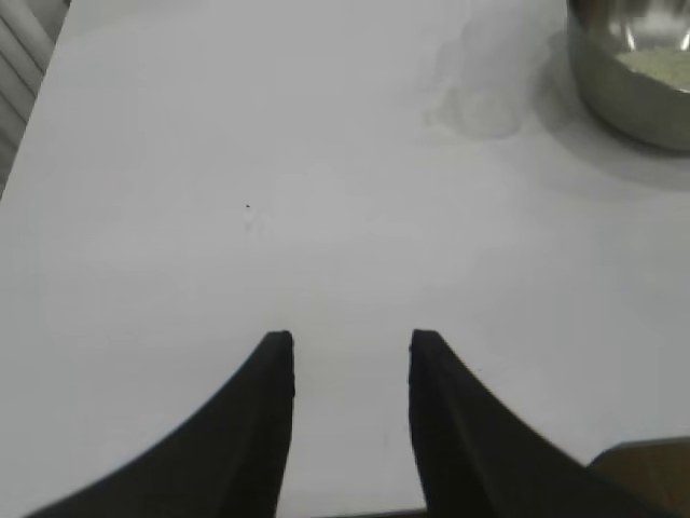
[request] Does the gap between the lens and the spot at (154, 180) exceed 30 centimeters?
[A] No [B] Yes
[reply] B
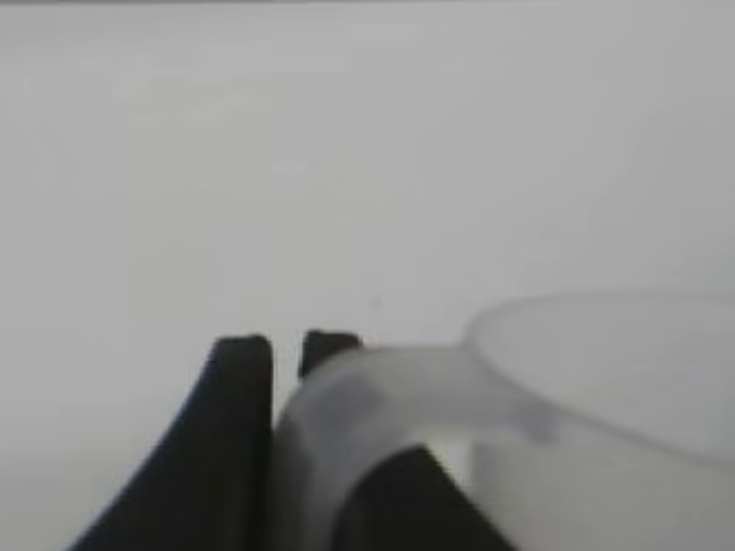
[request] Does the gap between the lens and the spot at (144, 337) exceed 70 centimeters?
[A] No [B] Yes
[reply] A
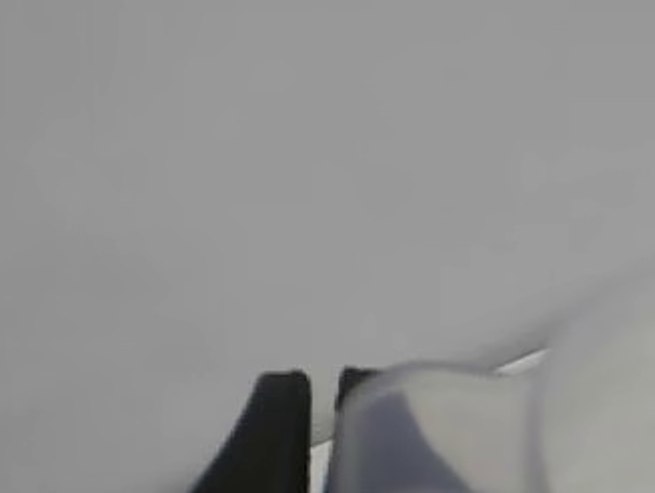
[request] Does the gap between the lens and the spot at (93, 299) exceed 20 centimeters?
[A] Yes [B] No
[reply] A
